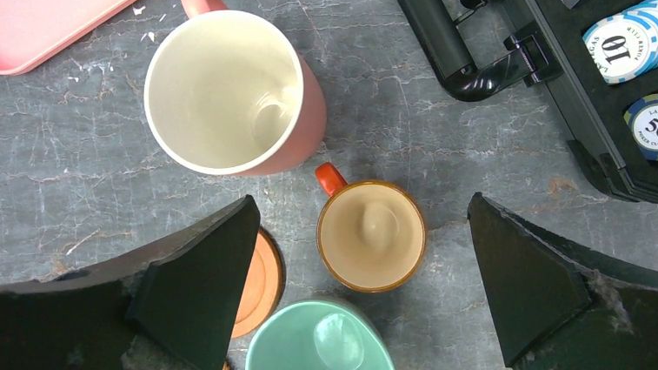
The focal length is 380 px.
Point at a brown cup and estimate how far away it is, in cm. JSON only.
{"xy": [372, 235], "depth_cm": 26.9}
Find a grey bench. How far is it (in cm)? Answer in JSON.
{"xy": [87, 170], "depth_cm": 29.9}
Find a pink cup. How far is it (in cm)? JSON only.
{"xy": [228, 96], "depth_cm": 24.6}
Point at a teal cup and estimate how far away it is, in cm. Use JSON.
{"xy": [315, 339], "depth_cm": 26.9}
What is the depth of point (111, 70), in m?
0.302
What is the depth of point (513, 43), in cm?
22.8
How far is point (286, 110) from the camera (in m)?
0.281
